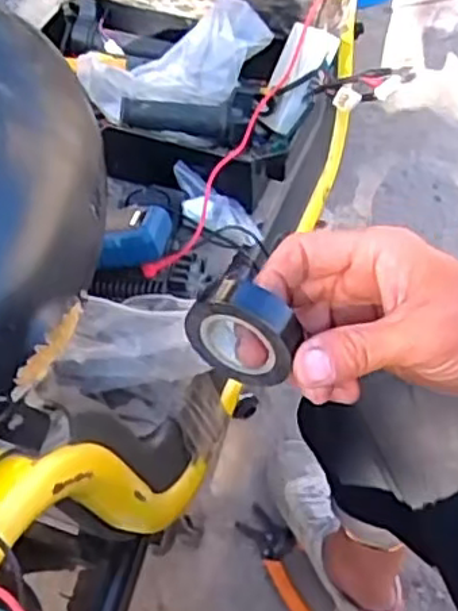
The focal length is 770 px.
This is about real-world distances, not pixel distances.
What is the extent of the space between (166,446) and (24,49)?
14.36 inches

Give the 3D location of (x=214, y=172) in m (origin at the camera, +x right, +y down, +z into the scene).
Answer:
(-0.015, -0.131, 0.766)

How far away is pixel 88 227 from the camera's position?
444mm

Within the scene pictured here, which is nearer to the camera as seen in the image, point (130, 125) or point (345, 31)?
point (130, 125)

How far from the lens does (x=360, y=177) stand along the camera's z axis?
1.32 m

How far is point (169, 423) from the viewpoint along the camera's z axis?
2.289 feet

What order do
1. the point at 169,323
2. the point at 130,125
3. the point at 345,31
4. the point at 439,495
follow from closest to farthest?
the point at 439,495
the point at 169,323
the point at 130,125
the point at 345,31

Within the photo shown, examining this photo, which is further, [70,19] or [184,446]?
[70,19]

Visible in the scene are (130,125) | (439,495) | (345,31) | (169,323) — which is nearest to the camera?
(439,495)

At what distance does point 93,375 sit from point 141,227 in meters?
0.14

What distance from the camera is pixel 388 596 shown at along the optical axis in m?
0.85

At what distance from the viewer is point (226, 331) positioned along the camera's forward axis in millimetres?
374

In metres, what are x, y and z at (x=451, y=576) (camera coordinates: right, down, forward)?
(0.167, 0.203, 0.568)

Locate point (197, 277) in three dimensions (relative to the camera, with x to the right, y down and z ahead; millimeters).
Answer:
(-30, -26, 744)

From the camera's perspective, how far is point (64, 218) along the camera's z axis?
43.0cm

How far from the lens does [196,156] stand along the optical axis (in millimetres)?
794

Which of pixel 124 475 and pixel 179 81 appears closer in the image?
pixel 124 475

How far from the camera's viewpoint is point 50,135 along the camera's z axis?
1.439 feet

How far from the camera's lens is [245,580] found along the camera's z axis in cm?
94.5

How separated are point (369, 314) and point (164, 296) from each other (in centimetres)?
31.6

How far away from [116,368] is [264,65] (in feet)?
1.38

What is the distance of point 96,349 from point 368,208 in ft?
2.41

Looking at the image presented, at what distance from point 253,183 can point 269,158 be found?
1.29 inches
